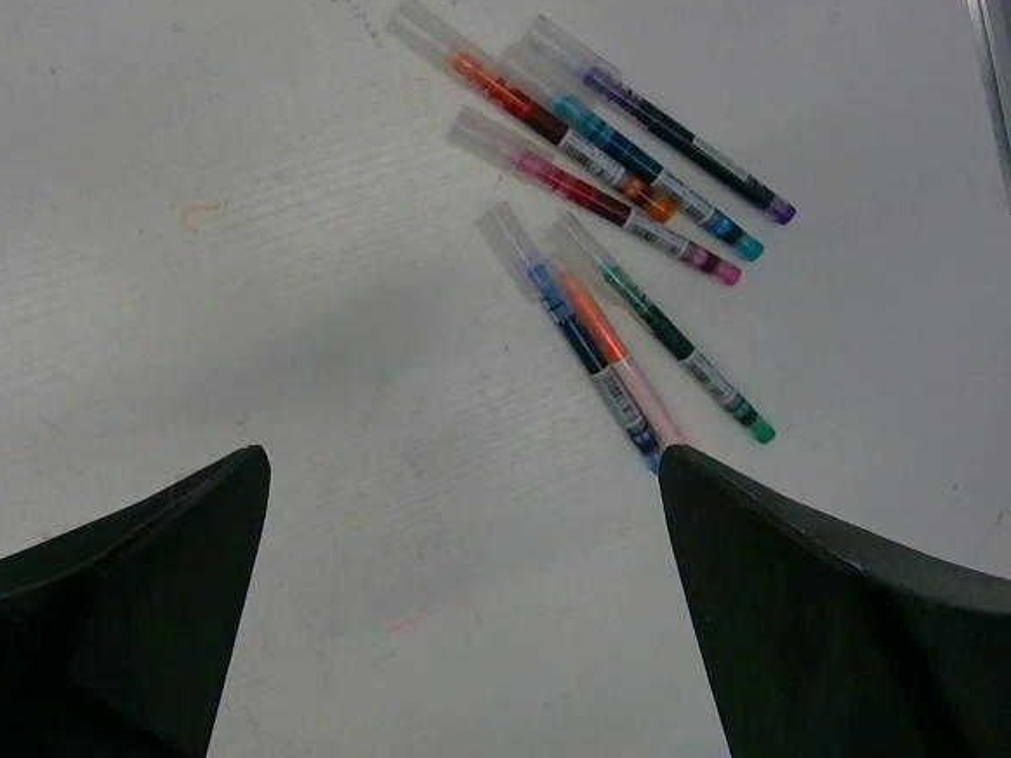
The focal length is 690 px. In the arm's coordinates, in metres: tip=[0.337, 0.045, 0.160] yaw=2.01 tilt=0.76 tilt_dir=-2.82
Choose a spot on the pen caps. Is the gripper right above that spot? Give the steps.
Pen caps: pixel (422, 26)
Where the gripper would land: (429, 353)
Gap right in the picture ≈ -0.001 m
Gap up in the picture ≈ 0.133 m
Picture right, in the arm's axes = (cos(yaw), sin(yaw)) = (cos(2.01), sin(2.01)) = (-0.425, 0.905)
Picture up, in the arm's axes = (-sin(yaw), cos(yaw)) = (-0.905, -0.425)
Move = gap right × picture right + gap up × picture up = -0.001 × (-0.425, 0.905) + 0.133 × (-0.905, -0.425) = (-0.120, -0.057) m
New position = tip + move = (0.337, 0.045) + (-0.120, -0.057) = (0.217, -0.012) m
Distance to move = √((-0.120)² + (-0.057)²) = 0.133 m
Lined up (within 0.02 m)? 0.133 ≥ 0.02, so no
